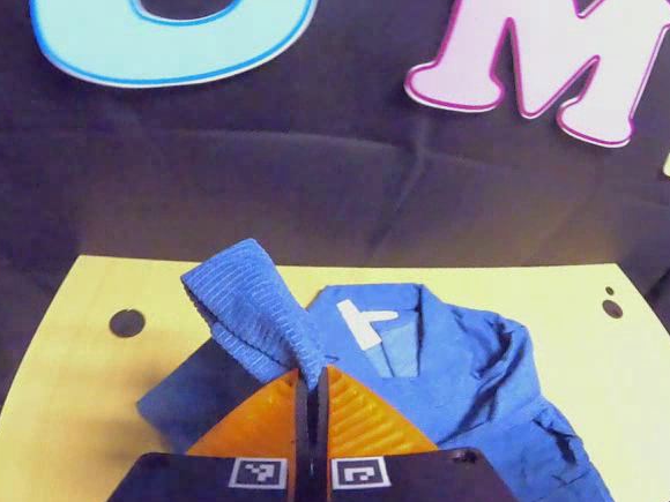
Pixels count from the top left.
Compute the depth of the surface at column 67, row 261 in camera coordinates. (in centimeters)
Around 52.7 centimeters.
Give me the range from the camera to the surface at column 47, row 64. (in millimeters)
Close to 254 millimeters.
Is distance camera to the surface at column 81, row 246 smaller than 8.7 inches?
No.
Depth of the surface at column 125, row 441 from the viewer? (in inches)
I'd estimate 12.3 inches.
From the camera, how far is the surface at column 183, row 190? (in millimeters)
Depth: 428 millimeters.
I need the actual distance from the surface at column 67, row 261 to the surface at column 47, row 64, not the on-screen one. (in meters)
It's about 0.406 meters.
